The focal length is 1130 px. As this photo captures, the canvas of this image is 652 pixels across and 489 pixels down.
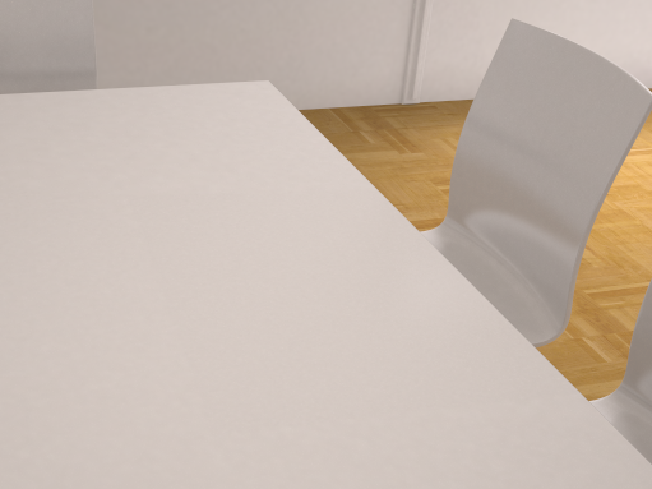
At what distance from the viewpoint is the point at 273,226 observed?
1.85 meters

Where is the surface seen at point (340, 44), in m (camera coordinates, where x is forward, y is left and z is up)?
(4.39, -0.05, 0.77)

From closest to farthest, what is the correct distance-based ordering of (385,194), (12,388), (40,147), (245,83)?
(12,388) → (40,147) → (245,83) → (385,194)

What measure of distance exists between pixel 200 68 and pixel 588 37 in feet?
5.50

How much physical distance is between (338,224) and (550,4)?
3063mm

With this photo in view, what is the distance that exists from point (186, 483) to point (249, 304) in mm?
412

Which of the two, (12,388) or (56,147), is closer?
(12,388)

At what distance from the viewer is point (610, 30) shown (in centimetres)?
483

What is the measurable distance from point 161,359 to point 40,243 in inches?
14.8

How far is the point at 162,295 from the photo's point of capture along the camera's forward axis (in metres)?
1.62

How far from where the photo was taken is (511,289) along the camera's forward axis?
2.29 metres

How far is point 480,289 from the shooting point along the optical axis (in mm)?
2290

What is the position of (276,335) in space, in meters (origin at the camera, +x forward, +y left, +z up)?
(1.55, 0.07, -0.12)

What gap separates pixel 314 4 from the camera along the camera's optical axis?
4273 millimetres

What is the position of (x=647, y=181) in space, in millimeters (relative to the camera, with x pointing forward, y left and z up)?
(4087, -1129, 219)

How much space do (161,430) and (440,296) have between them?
53 centimetres

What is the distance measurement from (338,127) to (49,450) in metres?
3.13

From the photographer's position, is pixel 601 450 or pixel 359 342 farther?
pixel 359 342

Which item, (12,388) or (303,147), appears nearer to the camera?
(12,388)

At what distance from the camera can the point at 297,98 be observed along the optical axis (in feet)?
14.5

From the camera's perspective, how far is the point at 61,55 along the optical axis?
99.0 inches

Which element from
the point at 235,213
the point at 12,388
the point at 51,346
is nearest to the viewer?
the point at 12,388

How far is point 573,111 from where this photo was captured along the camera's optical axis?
2.17m
